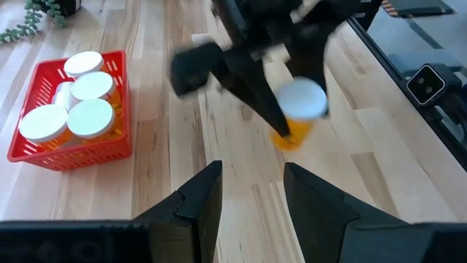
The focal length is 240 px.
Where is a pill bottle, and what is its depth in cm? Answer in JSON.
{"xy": [300, 96], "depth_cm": 21.2}
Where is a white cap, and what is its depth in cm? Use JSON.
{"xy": [42, 124], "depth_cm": 23.7}
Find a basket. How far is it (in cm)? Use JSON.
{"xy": [70, 158], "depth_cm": 25.1}
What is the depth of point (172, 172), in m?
0.28
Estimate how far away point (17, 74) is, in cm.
37.5
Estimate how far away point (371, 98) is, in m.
0.36
